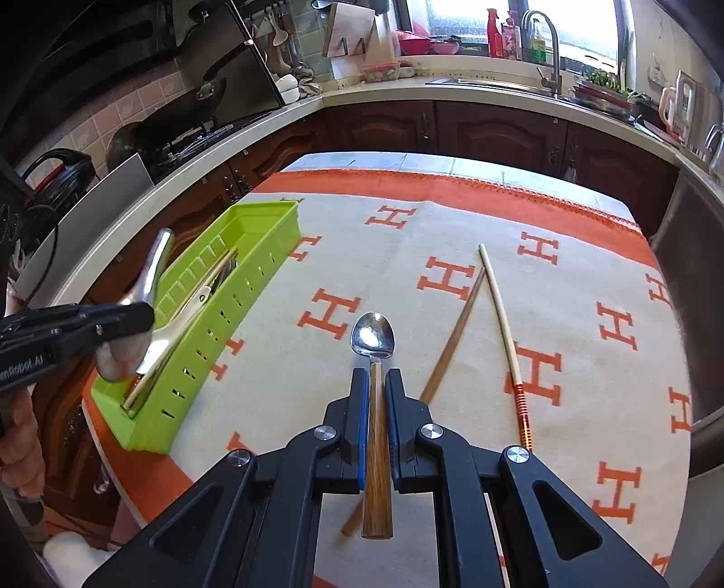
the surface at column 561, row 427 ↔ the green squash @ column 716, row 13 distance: green squash not visible
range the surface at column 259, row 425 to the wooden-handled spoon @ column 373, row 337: 11cm
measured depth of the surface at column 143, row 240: 37cm
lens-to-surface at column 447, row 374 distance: 19cm
